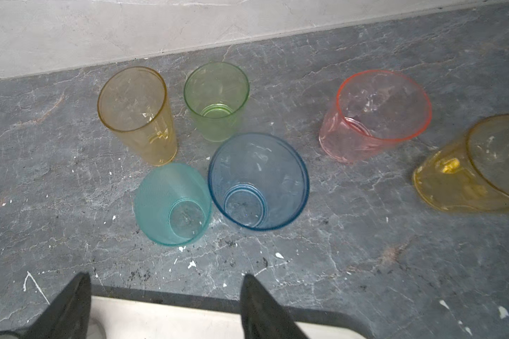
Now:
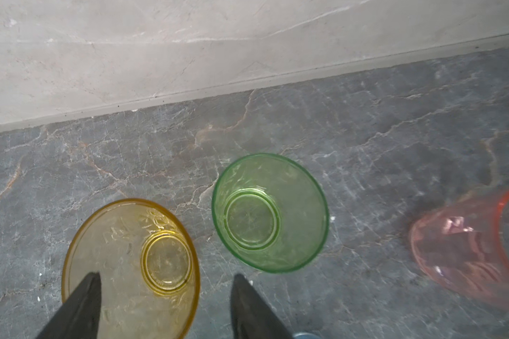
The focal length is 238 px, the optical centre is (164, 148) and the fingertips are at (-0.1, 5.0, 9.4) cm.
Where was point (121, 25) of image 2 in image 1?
out of view
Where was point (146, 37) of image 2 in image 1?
[155, 0]
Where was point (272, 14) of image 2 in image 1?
out of view
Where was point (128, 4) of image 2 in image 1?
out of view
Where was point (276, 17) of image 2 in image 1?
out of view
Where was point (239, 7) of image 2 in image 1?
out of view
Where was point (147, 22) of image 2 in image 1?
out of view
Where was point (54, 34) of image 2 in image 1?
out of view
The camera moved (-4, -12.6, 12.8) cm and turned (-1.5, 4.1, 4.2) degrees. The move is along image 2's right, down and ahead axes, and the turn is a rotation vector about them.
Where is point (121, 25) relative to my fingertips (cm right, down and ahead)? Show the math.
Match in image 1: out of view, so can't triangulate
Depth ≈ 24.7 cm
Right of the camera ≈ -4.5 cm
Down from the camera ≈ -11.9 cm
From the fingertips = (right, down, depth) − fingertips = (-4.5, -11.9, 24.7) − (-0.1, 5.0, 9.4) = (-4.4, -16.9, 15.3) cm
Between the fingers? no
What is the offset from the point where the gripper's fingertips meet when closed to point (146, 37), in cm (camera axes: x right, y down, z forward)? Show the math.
Match in image 1: (155, 0)
Lens distortion: small, but non-square pixels can throw off triangulation
Depth ≈ 26.3 cm
Right of the camera ≈ -2.1 cm
Down from the camera ≈ -11.5 cm
From the fingertips = (right, down, depth) − fingertips = (-2.1, -11.5, 26.3) − (-0.1, 5.0, 9.4) = (-2.0, -16.5, 16.9) cm
Between the fingers? no
